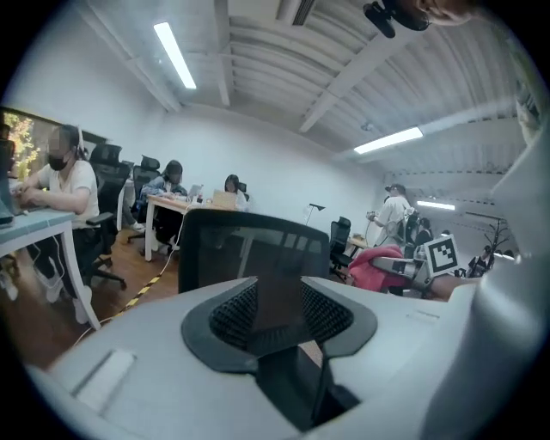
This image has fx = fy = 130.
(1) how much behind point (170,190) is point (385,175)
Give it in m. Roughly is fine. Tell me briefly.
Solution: Around 1.9 m, I think.
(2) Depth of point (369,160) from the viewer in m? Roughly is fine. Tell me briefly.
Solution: 2.5 m from the camera.
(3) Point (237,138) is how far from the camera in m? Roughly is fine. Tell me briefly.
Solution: Roughly 2.3 m from the viewpoint.
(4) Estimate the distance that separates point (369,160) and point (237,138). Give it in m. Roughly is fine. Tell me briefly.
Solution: Straight line: 3.0 m.
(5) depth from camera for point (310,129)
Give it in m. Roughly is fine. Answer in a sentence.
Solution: Point (310,129) sits about 2.5 m away.
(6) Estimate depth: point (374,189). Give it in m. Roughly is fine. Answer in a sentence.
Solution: Point (374,189) sits about 3.2 m away.
